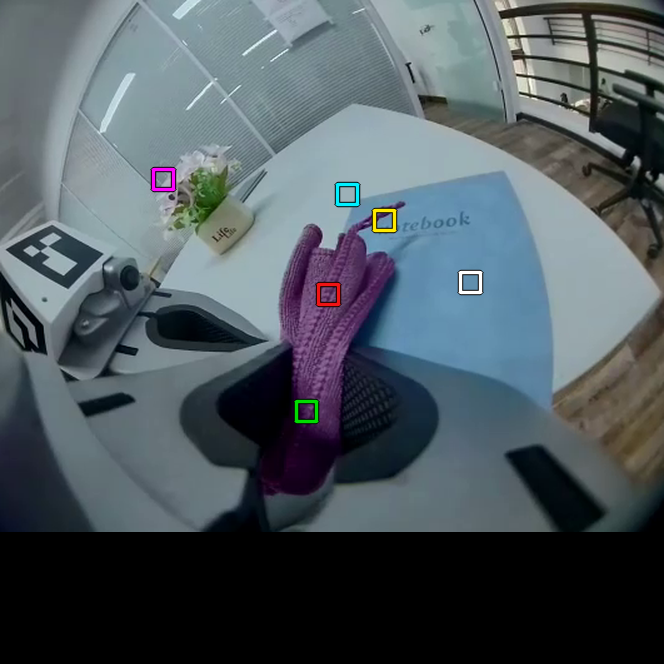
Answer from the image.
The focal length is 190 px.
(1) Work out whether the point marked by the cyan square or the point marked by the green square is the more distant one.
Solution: point marked by the cyan square
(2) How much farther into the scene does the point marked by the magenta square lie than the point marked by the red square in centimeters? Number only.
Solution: 110
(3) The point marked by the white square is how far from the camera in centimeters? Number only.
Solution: 10
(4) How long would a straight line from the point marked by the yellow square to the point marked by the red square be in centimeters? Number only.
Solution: 10
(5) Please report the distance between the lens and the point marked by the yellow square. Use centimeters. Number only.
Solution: 17
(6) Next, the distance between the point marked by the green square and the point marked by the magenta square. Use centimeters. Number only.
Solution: 204
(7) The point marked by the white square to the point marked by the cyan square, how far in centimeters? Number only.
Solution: 19
